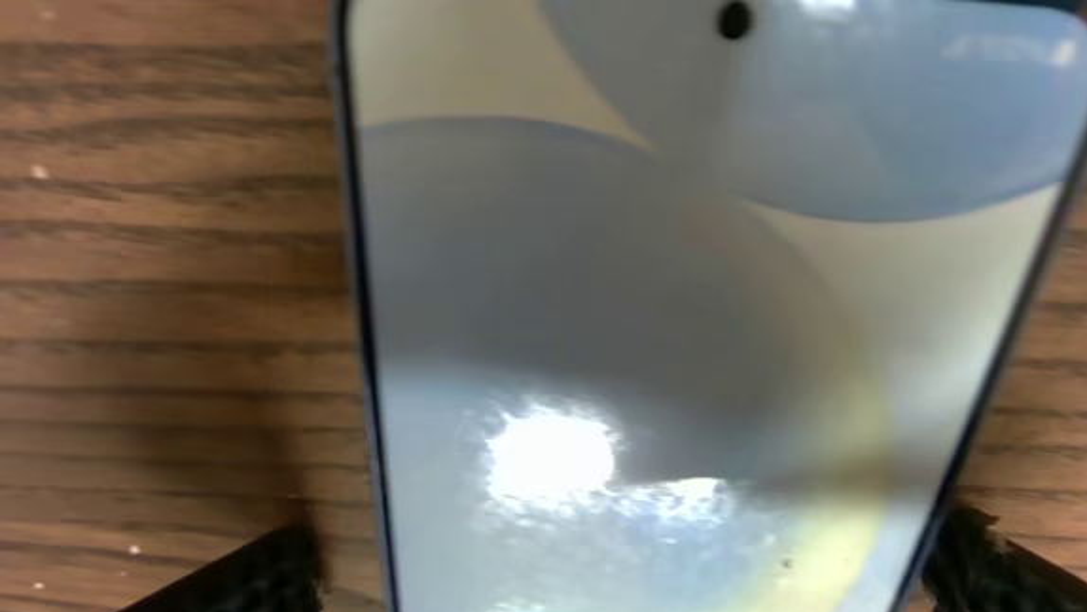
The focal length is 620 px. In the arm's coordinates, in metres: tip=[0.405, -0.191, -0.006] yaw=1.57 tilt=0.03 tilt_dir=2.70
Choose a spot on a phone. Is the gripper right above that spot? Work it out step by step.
Phone: at (709, 205)
Where the gripper would land: (601, 560)
Error right in the picture ≈ 0.012 m
Error up in the picture ≈ 0.056 m
Picture right, in the arm's axes = (cos(yaw), sin(yaw)) = (cos(1.57), sin(1.57)) = (0.001, 1.000)
Picture up, in the arm's axes = (-sin(yaw), cos(yaw)) = (-1.000, 0.001)
Move = error right × picture right + error up × picture up = 0.012 × (0.001, 1.000) + 0.056 × (-1.000, 0.001) = (-0.056, 0.012) m
Target = tip + move = (0.405, -0.191) + (-0.056, 0.012) = (0.349, -0.179) m
Length of the move = √((-0.056)² + 0.012²) = 0.057 m
Lined up (within 0.02 m)? 0.057 ≥ 0.02, so no
